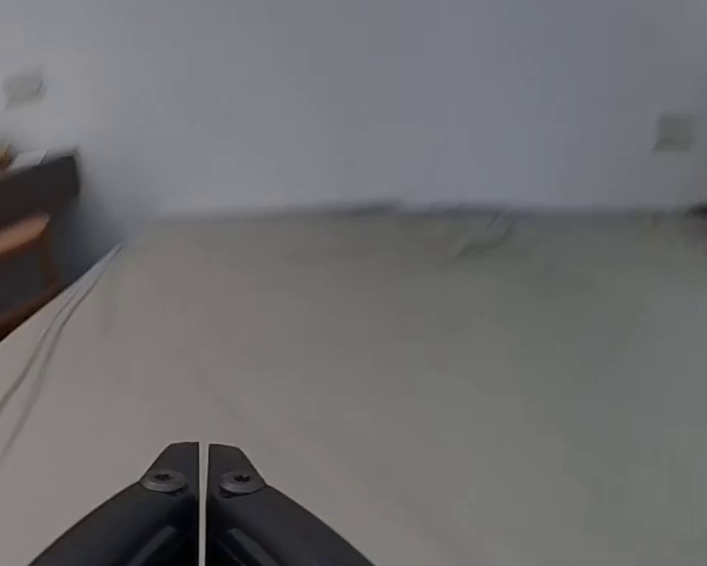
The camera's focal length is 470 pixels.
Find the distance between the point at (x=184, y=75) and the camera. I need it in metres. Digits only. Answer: 1.2
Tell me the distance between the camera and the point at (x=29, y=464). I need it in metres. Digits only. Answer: 0.5
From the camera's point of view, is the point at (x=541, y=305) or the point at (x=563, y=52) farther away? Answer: point at (x=563, y=52)
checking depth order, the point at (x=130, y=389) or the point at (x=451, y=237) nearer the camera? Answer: point at (x=130, y=389)
